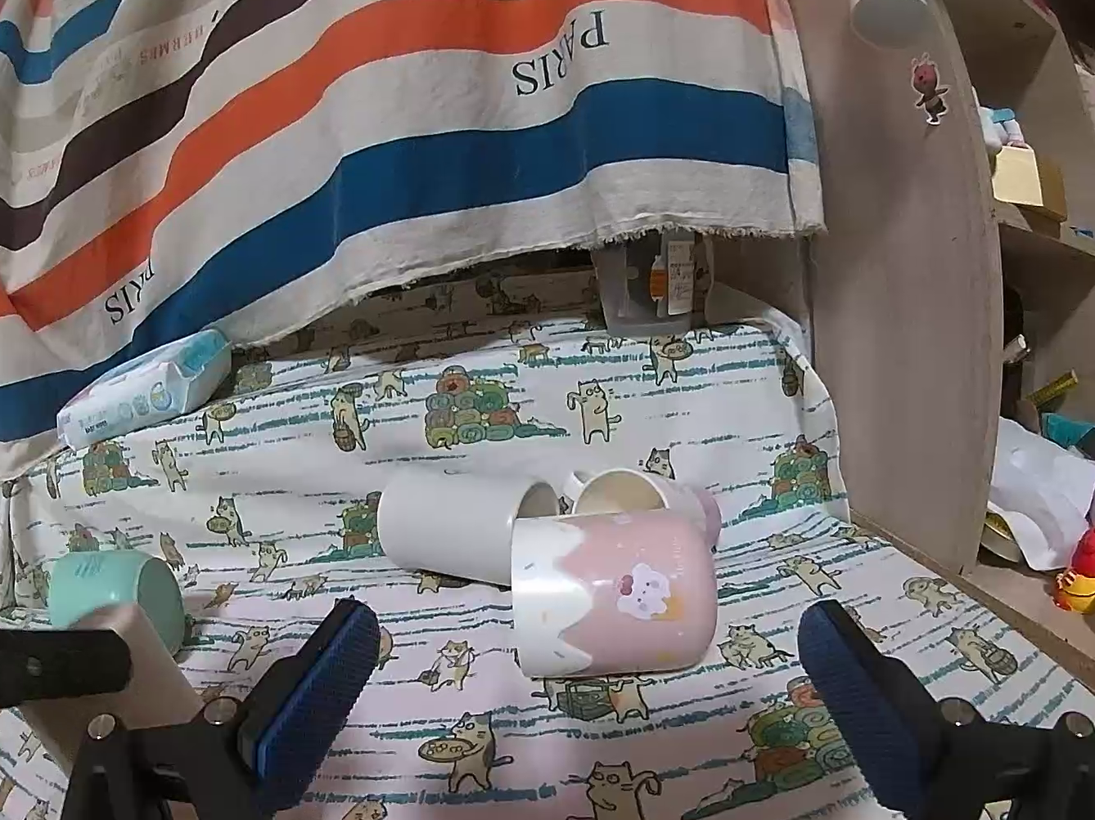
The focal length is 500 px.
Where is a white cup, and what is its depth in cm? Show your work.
Location: (448, 524)
Endpoints: (462, 578), (471, 474)
Span in pixels = √((471 - 462)² + (578 - 474)²) = 104 px
Physical span ≈ 7.3 cm
Distance = focal length · physical span / span in pixels = 500 · 7.3 / 104 = 35.1 cm
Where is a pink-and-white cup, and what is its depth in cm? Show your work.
Location: (611, 593)
Endpoints: (512, 599), (716, 587)
Span in pixels = √((716 - 512)² + (599 - 587)²) = 204 px
Physical span ≈ 9.1 cm
Distance = focal length · physical span / span in pixels = 500 · 9.1 / 204 = 22.3 cm
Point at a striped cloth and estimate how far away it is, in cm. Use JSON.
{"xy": [238, 118], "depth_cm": 29.4}
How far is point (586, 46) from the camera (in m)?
0.271
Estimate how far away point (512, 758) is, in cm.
19.5
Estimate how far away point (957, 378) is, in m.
0.264
